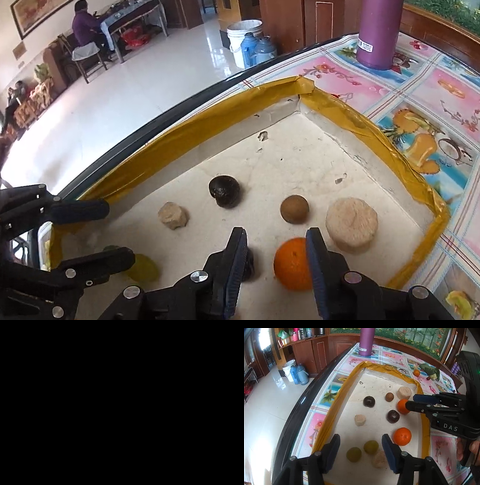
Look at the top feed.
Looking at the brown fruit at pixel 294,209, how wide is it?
2.2cm
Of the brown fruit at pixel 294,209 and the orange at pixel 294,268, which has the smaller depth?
the orange
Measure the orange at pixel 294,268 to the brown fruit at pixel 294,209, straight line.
4.5cm
